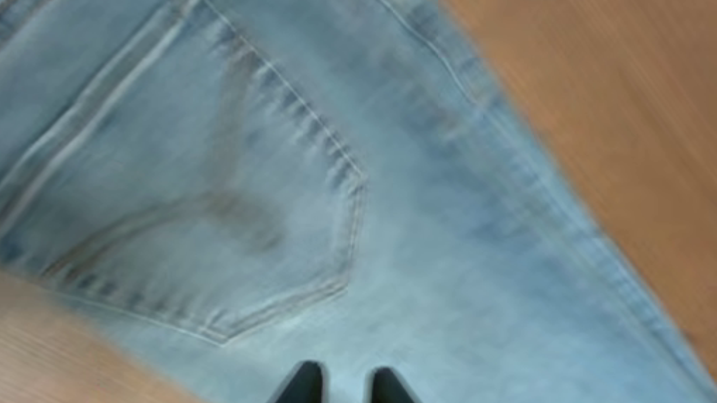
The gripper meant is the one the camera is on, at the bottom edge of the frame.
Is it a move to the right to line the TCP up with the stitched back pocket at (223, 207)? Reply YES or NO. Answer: NO
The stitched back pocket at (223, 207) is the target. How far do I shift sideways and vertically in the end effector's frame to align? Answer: 0.066 m to the left, then 0.025 m down
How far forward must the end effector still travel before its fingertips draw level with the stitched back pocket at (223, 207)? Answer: about 0.144 m
